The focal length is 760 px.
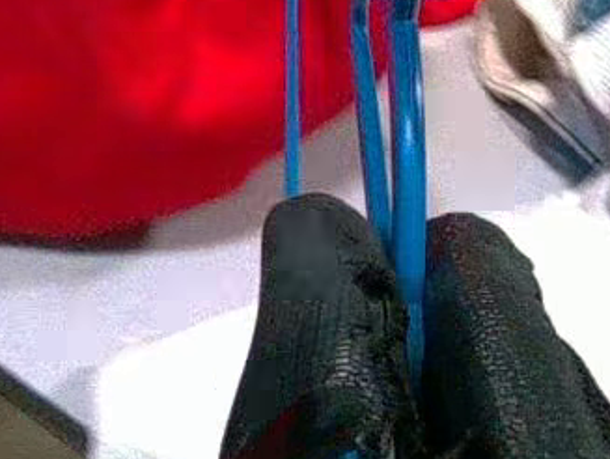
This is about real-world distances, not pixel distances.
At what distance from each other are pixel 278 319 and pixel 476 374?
1.8cm

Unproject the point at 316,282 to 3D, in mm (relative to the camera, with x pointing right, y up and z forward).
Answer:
(1, -5, 72)

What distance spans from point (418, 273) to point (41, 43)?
17.4cm

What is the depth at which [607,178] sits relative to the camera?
0.29m

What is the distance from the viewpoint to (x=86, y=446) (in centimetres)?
22.1

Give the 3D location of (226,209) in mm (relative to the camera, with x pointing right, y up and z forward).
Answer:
(-30, 8, 296)

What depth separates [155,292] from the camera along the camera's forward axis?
26.2 centimetres

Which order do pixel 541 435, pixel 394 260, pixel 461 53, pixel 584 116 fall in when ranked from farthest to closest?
1. pixel 461 53
2. pixel 584 116
3. pixel 394 260
4. pixel 541 435

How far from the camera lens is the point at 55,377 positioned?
234 millimetres

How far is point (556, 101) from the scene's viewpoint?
1.128 ft

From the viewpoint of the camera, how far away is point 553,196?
0.33 meters

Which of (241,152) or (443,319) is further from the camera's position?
(241,152)

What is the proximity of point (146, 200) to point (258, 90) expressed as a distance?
5.4 cm

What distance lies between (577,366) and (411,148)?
28mm

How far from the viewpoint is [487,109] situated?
14.82 inches

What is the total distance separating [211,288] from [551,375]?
0.687 feet

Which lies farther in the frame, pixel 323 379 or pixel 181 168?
pixel 181 168

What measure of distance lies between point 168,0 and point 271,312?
18.8 centimetres

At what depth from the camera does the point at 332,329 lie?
66 millimetres

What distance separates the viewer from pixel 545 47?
0.37 m

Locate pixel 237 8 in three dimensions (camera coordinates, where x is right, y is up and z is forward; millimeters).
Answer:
(-22, 74, 250)

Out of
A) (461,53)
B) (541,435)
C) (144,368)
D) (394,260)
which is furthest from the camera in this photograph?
(461,53)

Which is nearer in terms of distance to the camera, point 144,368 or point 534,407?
point 534,407
